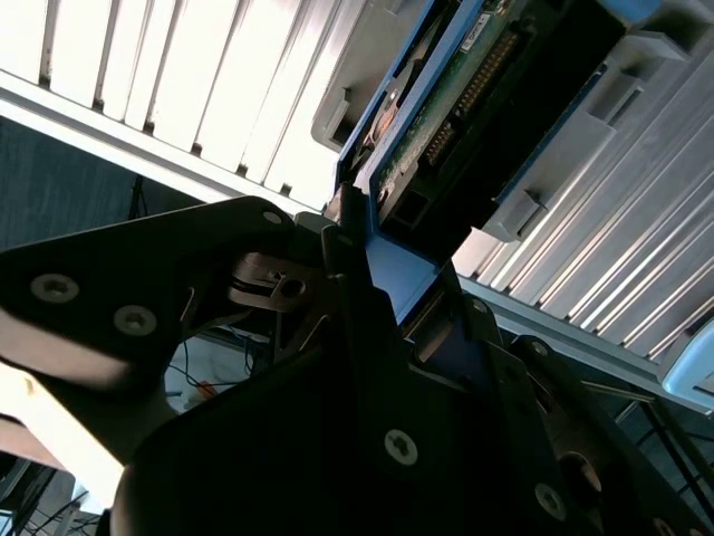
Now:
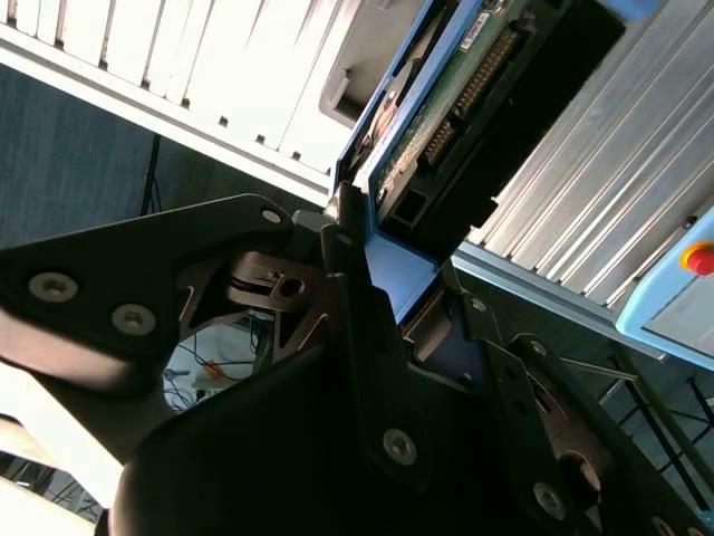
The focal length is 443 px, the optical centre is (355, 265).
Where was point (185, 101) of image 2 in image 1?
[148, 125]
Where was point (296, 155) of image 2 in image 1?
[285, 189]
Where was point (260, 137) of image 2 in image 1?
[241, 168]
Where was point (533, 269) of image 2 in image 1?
[566, 318]
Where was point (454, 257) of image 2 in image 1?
hidden
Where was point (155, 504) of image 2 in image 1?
on the gripper
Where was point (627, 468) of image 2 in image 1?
on the gripper
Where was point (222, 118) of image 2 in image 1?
[195, 146]
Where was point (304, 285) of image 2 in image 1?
moved
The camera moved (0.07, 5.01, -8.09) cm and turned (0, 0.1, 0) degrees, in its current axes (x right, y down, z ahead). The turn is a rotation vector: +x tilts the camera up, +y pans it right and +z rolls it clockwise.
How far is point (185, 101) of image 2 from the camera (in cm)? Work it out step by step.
Same point in image 1: (148, 125)
Lens distortion: small
Without the rotation = (148, 125) rotated by (0, -0.1, 0) degrees = (147, 125)
Disparity in x = 147 - 185 = -38 px
Pixels from centre = 147 - 355 = -208 px
Depth = (focal length * move right - pixels from centre * move ahead) / disparity = (443 * 0.07 - (-208) * (-8.09)) / (-38) = (31.01 - 1682.72) / (-38) = -1651.71 / (-38) = 43.5 cm
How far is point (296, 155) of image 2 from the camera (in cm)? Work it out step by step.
Same point in image 1: (285, 189)
Lens distortion: small
Without the rotation = (285, 189) rotated by (0, -0.1, 0) degrees = (284, 189)
Disparity in y = 189 - 155 = 34 px
Pixels from centre = 189 - 265 = -76 px
Depth = (focal length * move down - pixels from centre * move ahead) / disparity = (443 * 5.01 - (-76) * (-8.09)) / 34 = (2219.43 - 614.84) / 34 = 1604.59 / 34 = 47.2 cm
